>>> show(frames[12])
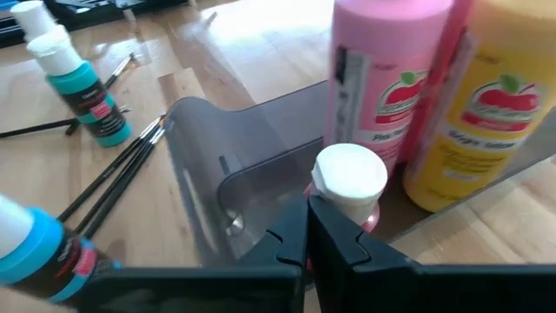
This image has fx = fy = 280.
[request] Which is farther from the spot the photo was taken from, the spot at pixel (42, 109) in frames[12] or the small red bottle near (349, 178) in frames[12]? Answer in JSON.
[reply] {"result": "spot at pixel (42, 109) in frames[12]"}
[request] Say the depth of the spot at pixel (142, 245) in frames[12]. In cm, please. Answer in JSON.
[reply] {"result_cm": 20.2}
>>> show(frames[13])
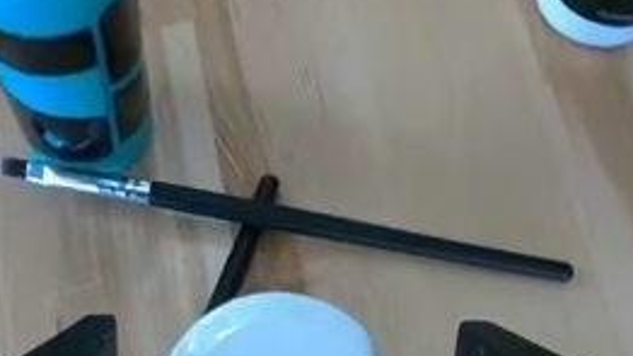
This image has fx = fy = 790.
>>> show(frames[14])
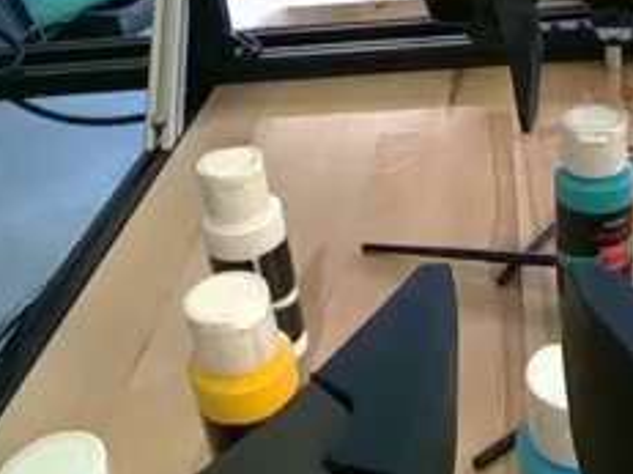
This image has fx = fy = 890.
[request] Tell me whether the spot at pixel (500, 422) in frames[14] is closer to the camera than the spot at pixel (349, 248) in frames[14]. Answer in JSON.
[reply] {"result": true}
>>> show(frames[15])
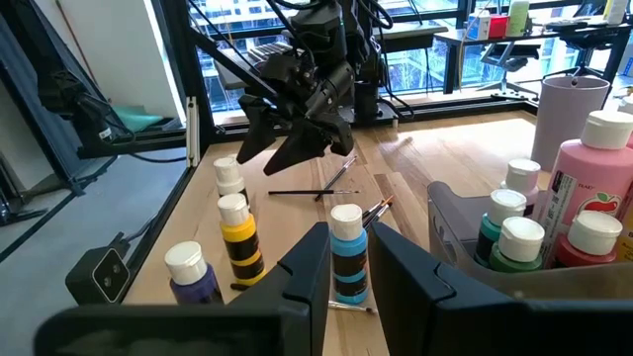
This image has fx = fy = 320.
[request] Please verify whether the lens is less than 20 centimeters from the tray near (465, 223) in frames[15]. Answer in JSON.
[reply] {"result": false}
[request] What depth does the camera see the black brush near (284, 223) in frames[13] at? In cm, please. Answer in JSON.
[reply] {"result_cm": 18.9}
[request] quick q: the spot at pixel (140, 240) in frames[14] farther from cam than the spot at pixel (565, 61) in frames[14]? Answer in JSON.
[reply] {"result": false}
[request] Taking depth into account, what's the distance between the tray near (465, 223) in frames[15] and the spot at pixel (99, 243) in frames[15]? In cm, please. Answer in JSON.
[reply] {"result_cm": 208.9}
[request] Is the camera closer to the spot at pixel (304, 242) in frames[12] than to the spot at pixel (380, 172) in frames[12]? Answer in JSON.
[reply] {"result": true}
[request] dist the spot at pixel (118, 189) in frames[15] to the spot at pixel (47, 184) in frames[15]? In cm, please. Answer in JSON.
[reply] {"result_cm": 61.3}
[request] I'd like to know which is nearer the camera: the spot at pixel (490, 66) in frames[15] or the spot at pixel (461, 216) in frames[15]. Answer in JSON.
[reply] {"result": "spot at pixel (461, 216) in frames[15]"}
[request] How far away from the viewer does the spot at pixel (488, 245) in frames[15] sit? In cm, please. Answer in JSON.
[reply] {"result_cm": 26.4}
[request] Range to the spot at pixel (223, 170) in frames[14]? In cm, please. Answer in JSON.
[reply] {"result_cm": 36.1}
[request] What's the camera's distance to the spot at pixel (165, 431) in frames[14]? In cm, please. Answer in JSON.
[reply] {"result_cm": 38.8}
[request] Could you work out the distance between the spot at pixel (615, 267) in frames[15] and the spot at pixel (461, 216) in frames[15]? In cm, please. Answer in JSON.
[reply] {"result_cm": 11.2}
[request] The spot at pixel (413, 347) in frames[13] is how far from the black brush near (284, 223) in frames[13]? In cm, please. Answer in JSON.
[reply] {"result_cm": 4.2}
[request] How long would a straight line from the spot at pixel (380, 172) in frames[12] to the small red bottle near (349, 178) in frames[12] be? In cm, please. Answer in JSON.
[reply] {"result_cm": 1.3}
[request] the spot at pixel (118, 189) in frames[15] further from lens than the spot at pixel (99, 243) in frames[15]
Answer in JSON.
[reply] {"result": true}
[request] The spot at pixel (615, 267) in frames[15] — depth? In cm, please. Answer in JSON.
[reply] {"result_cm": 22.6}
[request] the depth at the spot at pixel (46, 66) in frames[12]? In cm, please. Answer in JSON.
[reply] {"result_cm": 21.0}
